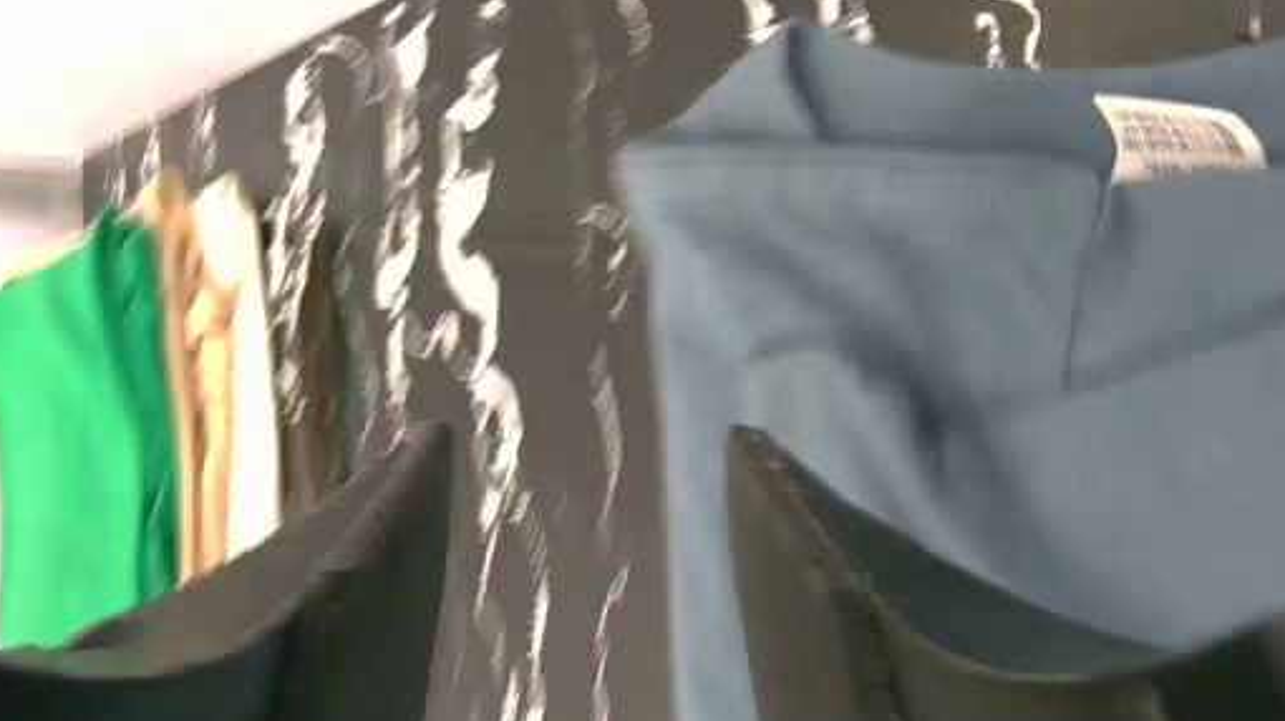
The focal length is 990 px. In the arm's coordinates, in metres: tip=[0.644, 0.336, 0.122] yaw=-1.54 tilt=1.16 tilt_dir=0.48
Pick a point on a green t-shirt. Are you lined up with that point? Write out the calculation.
Green t-shirt: pixel (71, 412)
Going straight down, the gripper lands at: (887, 437)
Gap right in the image: about -0.386 m
Gap up in the image: about 0.011 m
Image right, in the arm's axes = (cos(yaw), sin(yaw)) = (cos(-1.54), sin(-1.54)) = (0.031, -1.000)
Image up, in the arm's axes = (-sin(yaw), cos(yaw)) = (1.000, 0.031)
Move = gap right * image right + gap up * image up = -0.386 * (0.031, -1.000) + 0.011 * (1.000, 0.031) = (-0.001, 0.386) m
New position = tip + move = (0.644, 0.336) + (-0.001, 0.386) = (0.643, 0.722) m
Length of the move = sqrt((-0.001)^2 + 0.386^2) = 0.386 m
Lined up (within 0.02 m)? 0.386 >= 0.02, so no
